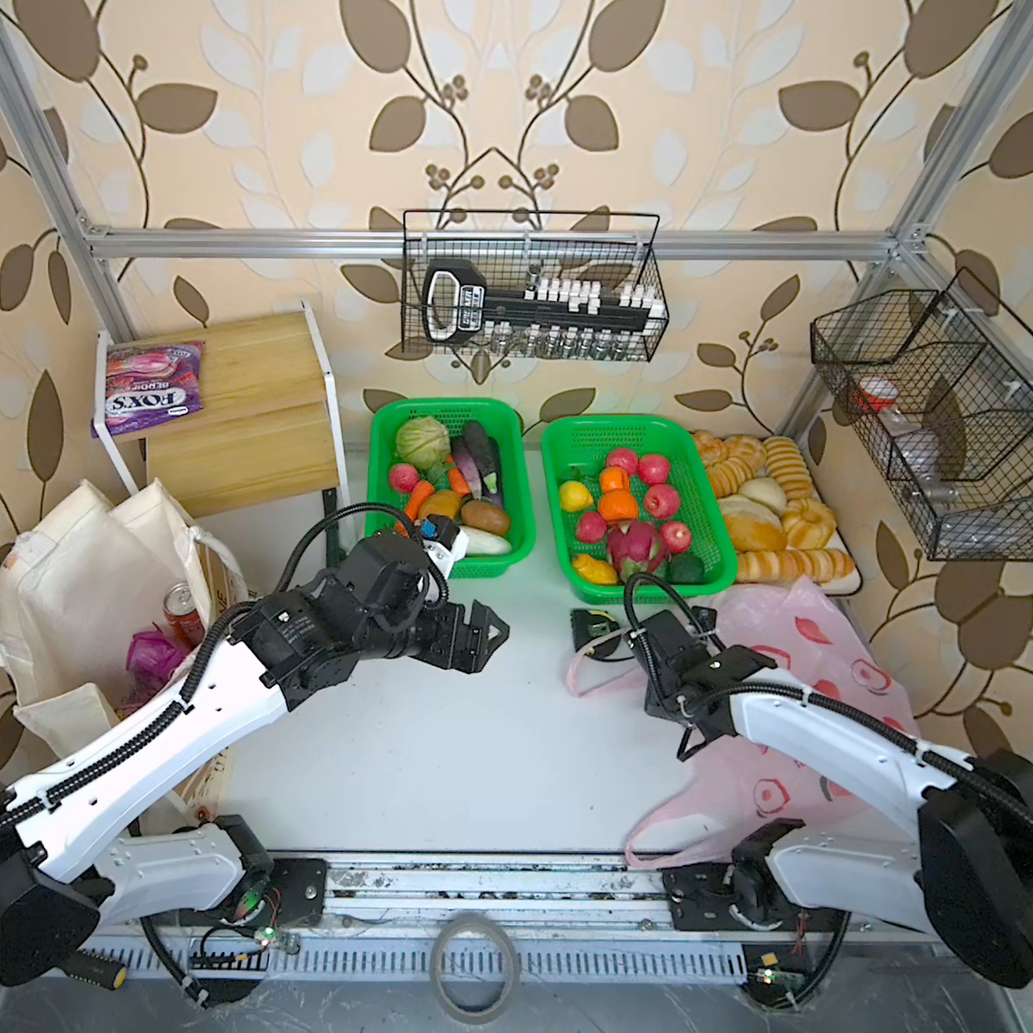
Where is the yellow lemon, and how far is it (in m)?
(574, 497), 1.091 m
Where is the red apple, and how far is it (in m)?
(663, 503), 1.068 m
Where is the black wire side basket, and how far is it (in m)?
(993, 451), 0.738 m
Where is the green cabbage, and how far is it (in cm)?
(423, 440), 111.7 cm
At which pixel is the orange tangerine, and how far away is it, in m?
(618, 504), 1.062 m
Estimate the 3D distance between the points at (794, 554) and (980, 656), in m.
0.26
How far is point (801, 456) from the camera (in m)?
1.17
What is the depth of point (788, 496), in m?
1.09
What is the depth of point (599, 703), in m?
0.89
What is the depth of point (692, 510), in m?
1.06
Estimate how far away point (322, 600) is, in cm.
54.5
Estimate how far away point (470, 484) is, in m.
1.11
